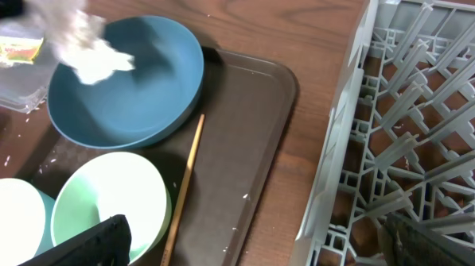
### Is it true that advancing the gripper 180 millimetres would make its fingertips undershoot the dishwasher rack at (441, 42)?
Yes.

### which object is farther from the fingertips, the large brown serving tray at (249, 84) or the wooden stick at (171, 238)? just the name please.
The large brown serving tray.

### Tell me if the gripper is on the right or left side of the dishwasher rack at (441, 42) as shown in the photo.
Left.

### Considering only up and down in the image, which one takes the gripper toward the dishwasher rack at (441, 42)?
Up.

